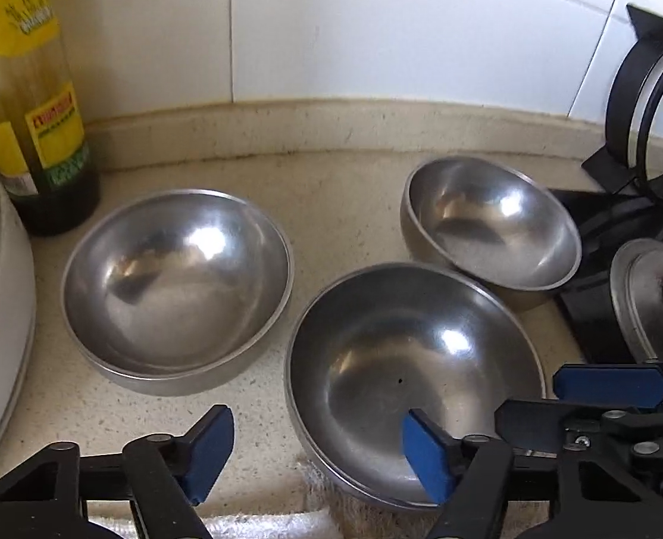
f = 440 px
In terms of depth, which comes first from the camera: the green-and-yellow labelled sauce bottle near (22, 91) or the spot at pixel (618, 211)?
The green-and-yellow labelled sauce bottle near (22, 91).
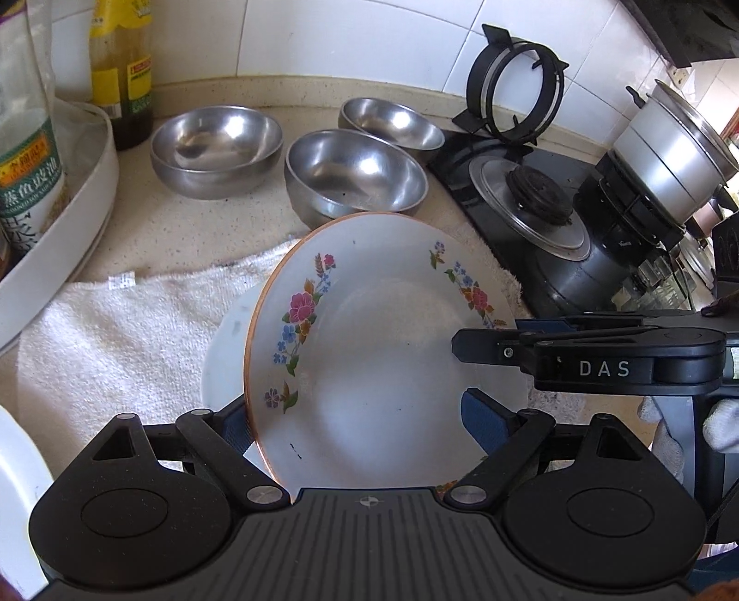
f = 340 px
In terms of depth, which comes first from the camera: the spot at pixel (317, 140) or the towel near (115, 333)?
The towel near (115, 333).
